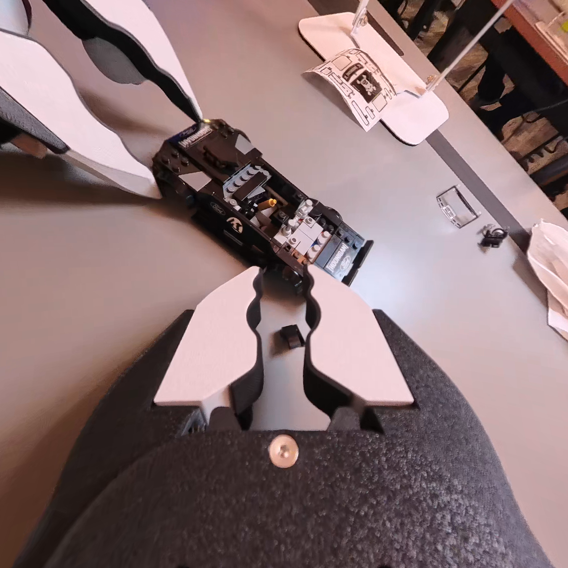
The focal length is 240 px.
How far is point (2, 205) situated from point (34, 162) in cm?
3.4

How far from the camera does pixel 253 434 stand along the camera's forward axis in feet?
0.17

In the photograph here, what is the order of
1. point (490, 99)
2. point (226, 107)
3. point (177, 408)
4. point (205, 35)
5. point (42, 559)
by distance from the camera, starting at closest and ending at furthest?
point (42, 559)
point (177, 408)
point (226, 107)
point (205, 35)
point (490, 99)

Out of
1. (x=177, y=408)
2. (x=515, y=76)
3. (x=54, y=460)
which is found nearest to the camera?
(x=177, y=408)

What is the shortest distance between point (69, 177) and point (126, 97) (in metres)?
0.09

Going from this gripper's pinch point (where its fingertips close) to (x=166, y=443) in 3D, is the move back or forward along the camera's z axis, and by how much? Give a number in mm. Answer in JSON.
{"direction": "back", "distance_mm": 94}

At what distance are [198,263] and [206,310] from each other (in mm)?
83

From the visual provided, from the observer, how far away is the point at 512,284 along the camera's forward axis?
0.957 feet

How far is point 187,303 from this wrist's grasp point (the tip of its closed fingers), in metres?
0.07

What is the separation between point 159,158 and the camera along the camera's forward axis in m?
0.15

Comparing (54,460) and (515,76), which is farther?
(515,76)

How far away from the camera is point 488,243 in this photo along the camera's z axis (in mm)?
288

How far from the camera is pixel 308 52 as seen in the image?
0.30 m

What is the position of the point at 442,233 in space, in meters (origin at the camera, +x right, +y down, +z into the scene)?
(0.184, -0.058, 0.276)

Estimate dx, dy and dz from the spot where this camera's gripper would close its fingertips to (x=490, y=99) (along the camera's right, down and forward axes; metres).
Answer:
(1.460, -1.297, 1.539)

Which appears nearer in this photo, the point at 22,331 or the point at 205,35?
the point at 22,331

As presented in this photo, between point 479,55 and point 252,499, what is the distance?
14.010 ft

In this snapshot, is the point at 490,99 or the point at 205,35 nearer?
the point at 205,35

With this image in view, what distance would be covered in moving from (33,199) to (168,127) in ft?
0.36

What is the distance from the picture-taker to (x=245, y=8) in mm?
287

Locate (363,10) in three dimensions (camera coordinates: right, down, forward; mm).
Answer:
(108, -374, 325)

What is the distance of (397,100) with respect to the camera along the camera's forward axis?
0.33 metres

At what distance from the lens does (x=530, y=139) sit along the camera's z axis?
2.49m

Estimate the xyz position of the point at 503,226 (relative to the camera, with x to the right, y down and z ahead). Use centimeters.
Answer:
(30.5, -8.0, 33.1)

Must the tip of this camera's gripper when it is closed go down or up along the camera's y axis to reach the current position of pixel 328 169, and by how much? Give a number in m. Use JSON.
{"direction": "up", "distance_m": 0.110}

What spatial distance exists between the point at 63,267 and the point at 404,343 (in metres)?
0.18

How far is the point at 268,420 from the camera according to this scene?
0.15m
